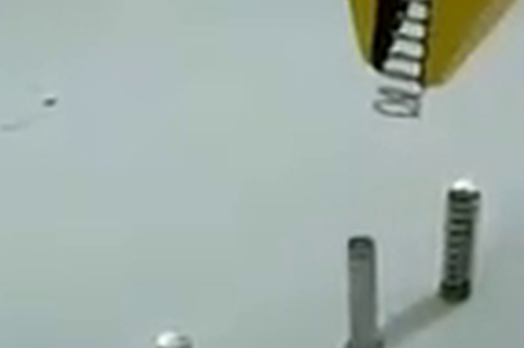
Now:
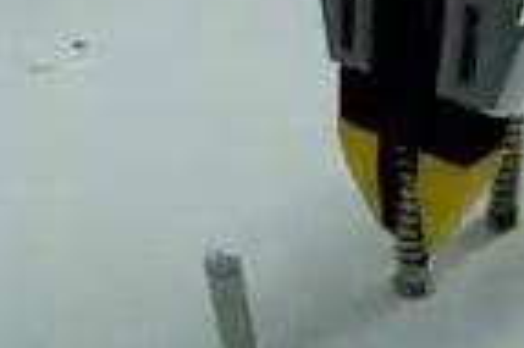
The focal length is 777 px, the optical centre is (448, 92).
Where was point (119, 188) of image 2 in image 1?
[87, 250]
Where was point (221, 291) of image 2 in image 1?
out of view
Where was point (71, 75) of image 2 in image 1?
[44, 131]
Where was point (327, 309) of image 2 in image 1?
out of view
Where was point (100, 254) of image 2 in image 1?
[68, 317]
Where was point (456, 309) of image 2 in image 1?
out of view
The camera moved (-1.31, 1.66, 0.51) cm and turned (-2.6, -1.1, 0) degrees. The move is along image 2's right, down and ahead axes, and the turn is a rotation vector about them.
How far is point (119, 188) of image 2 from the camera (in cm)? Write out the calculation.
Same point in image 1: (87, 250)
Lens distortion: too large to triangulate
Estimated depth: about 37.2 cm
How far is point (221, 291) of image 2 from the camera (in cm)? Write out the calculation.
Same point in image 1: out of view, so can't triangulate
Estimated depth: about 23.8 cm
